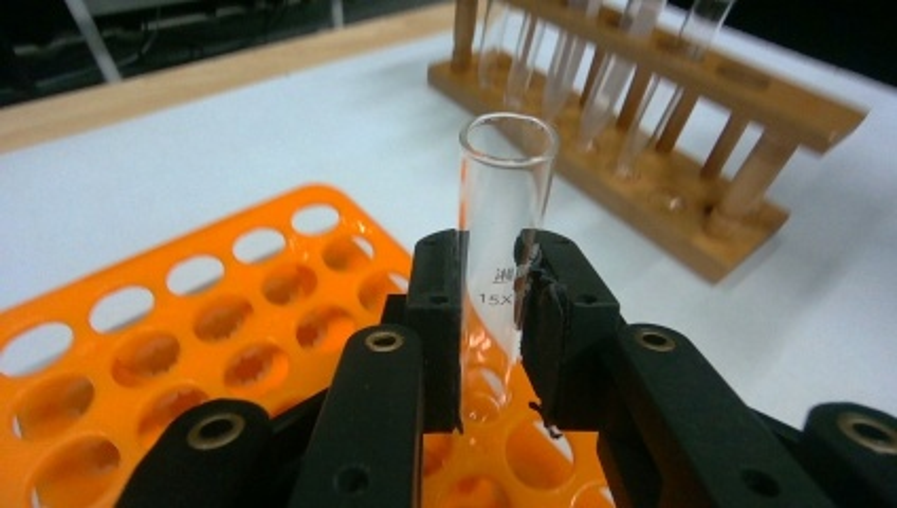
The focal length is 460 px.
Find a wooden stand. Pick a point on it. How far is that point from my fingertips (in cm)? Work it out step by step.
Where the fingertips would meet: at (487, 285), depth ≈ 11.4 cm
Wooden stand: at (705, 216), depth ≈ 23.8 cm
Ahead = object depth - fingertip depth = 23.8 - 11.4 = 12.4 cm
Right of the fingertips ≈ 12.4 cm
Down from the fingertips ≈ -2.7 cm
Total distance = sqrt(ahead^2 + right^2 + down^2) = sqrt(12.4^2 + 12.4^2 + (-2.7)^2) = 17.7 cm
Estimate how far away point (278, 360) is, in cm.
13.4
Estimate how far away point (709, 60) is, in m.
0.203
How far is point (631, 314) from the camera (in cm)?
21.2
